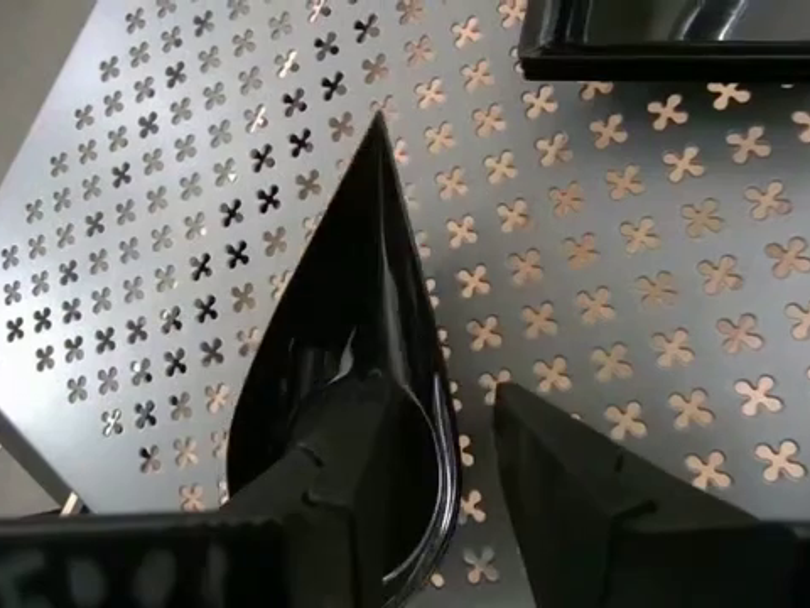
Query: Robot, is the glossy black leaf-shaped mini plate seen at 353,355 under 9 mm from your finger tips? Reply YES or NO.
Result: NO.
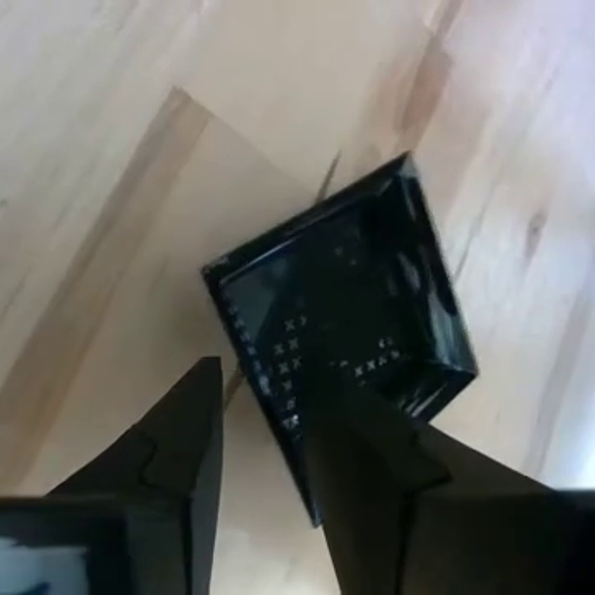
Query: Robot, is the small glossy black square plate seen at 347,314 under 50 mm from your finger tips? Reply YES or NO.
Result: YES.
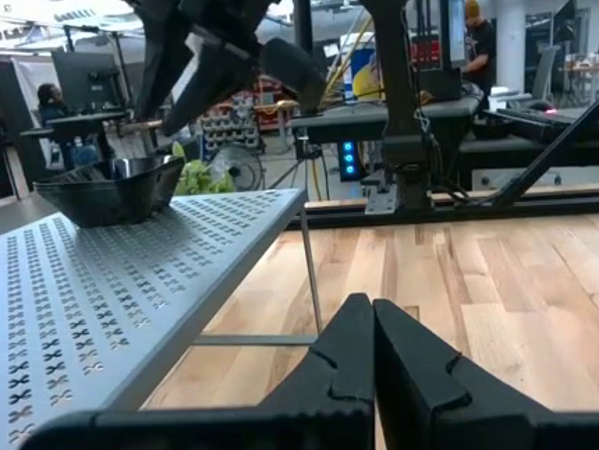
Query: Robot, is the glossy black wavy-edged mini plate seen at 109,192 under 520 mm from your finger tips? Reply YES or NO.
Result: YES.
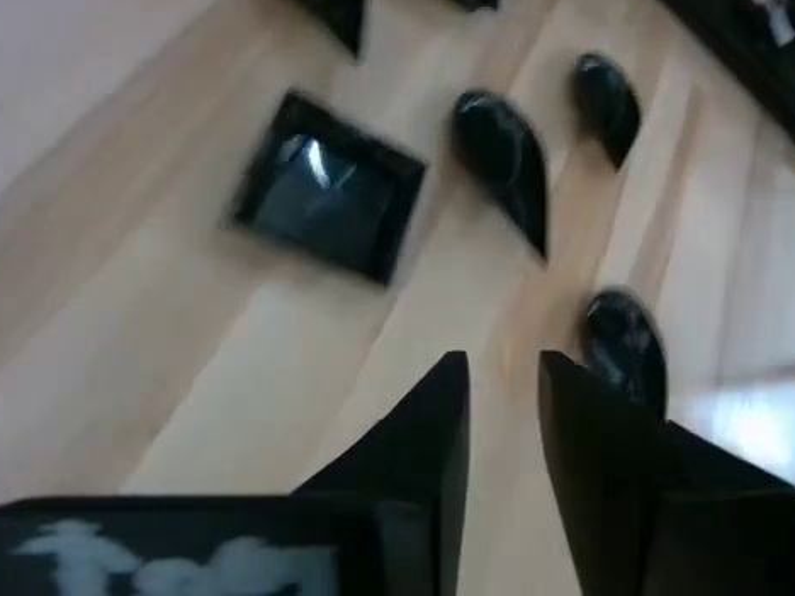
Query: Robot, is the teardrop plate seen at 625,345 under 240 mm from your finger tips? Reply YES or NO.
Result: YES.
